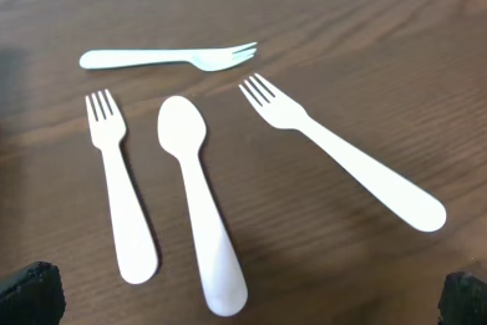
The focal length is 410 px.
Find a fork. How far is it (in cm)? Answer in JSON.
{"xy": [416, 207], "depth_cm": 23.0}
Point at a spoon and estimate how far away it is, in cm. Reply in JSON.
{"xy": [181, 122], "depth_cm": 29.9}
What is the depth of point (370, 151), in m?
0.259
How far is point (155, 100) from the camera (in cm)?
32.0
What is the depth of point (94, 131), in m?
0.305
